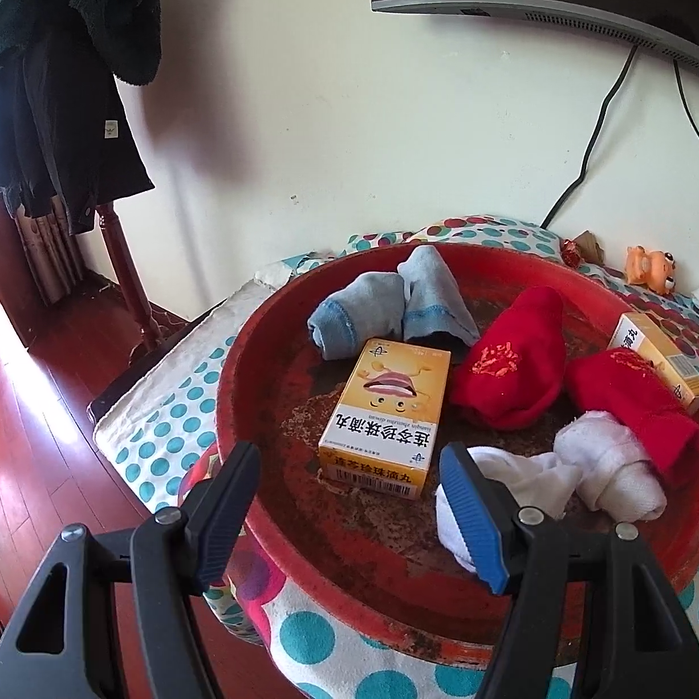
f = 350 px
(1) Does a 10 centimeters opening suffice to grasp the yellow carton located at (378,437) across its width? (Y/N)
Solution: Y
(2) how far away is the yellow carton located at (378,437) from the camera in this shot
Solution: around 15.7 centimeters
